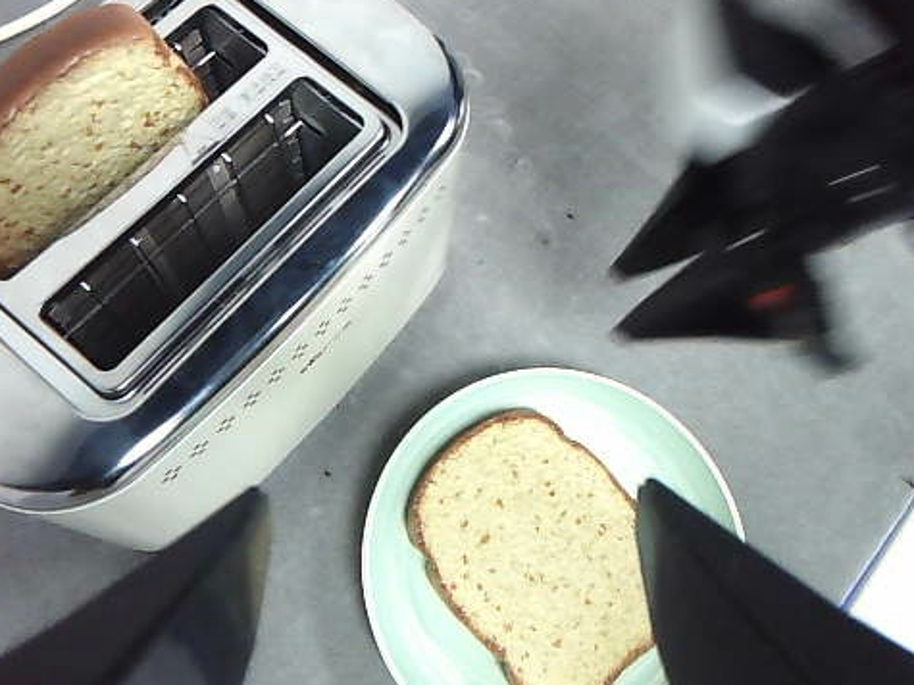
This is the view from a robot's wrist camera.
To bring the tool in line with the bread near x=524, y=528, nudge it right.
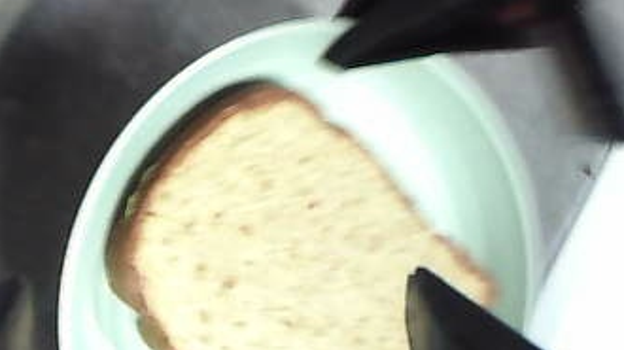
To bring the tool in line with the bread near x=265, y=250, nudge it right.
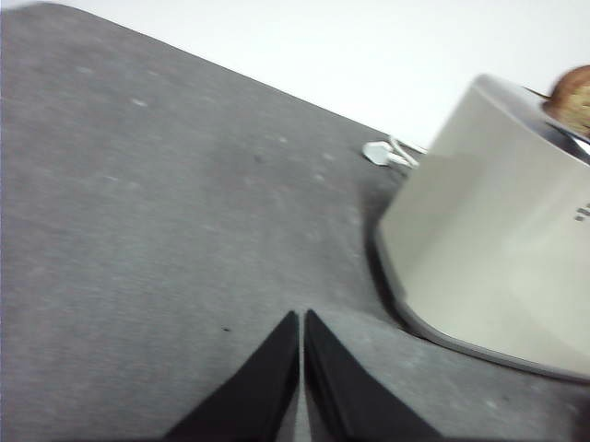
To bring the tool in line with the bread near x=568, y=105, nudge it right.
